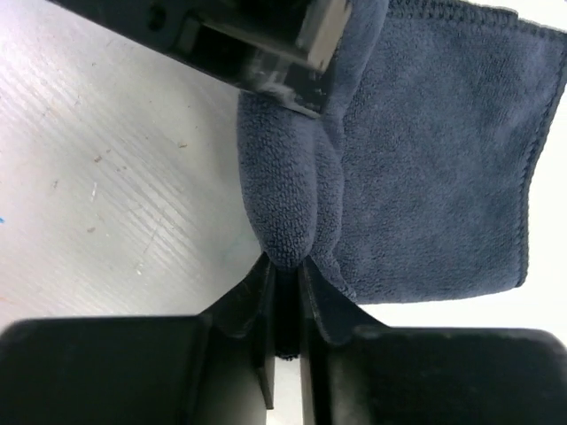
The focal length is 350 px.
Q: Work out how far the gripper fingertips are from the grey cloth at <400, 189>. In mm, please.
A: Around 70 mm.
